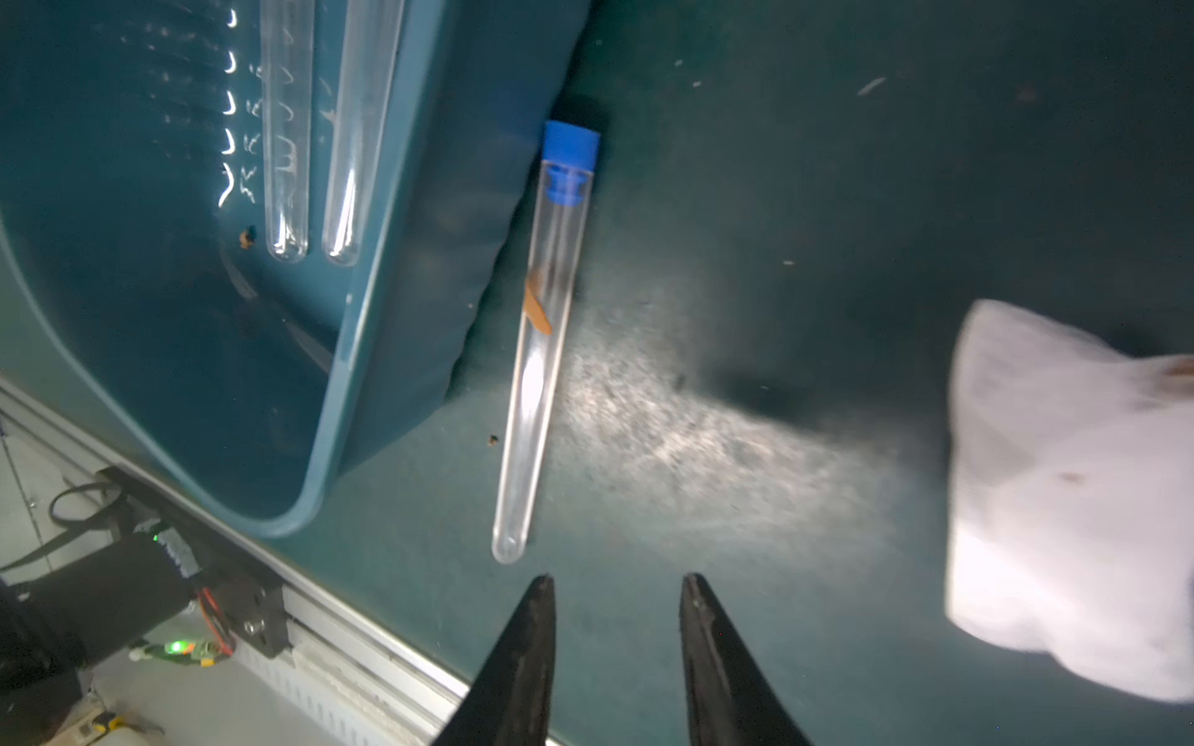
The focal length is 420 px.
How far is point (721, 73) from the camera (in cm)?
11.4
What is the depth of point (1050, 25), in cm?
8.9
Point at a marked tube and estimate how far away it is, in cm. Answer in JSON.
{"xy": [539, 343], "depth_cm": 15.2}
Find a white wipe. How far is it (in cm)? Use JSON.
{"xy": [1064, 505], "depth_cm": 9.9}
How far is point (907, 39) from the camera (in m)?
0.098
